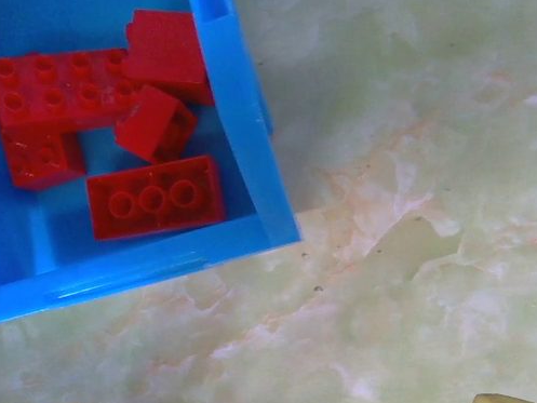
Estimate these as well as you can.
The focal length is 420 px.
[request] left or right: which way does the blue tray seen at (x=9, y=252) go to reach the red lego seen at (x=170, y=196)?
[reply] right
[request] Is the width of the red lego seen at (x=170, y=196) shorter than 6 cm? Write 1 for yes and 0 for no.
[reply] 1
